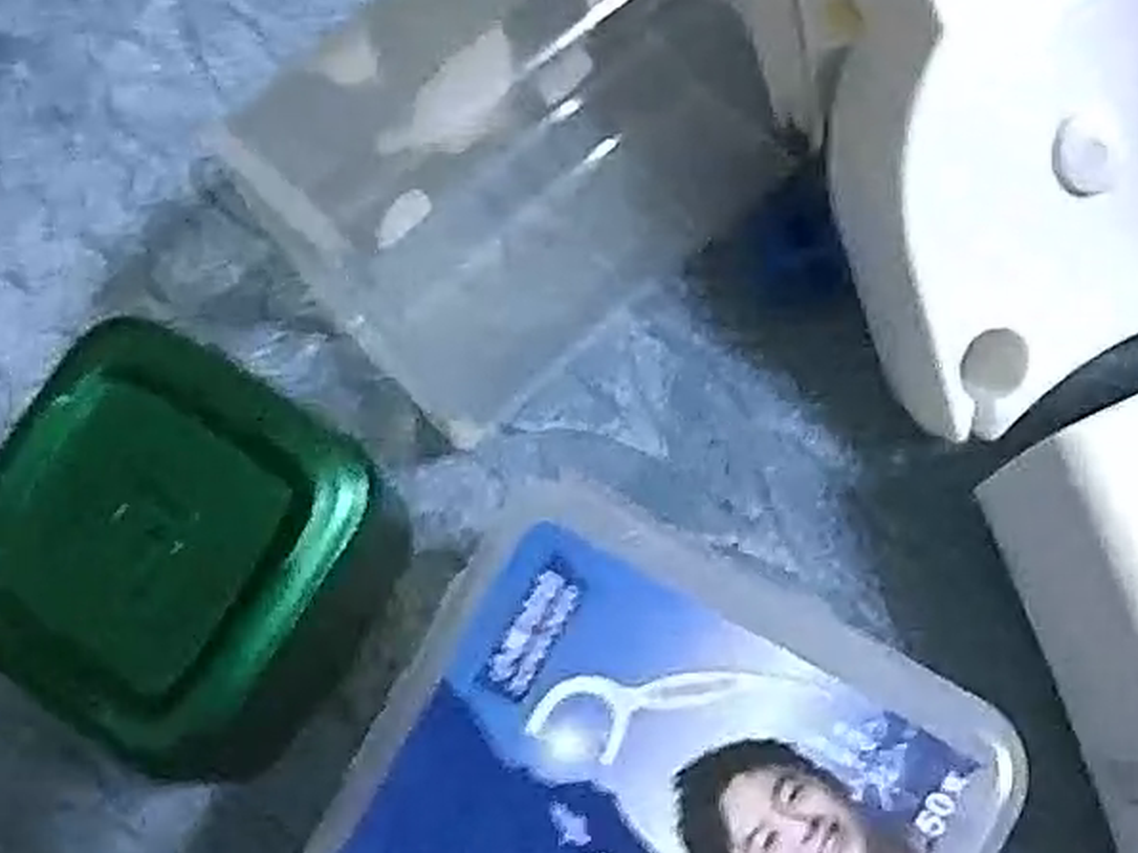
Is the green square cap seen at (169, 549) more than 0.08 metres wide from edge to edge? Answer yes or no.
No
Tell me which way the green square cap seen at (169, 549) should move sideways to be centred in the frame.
right
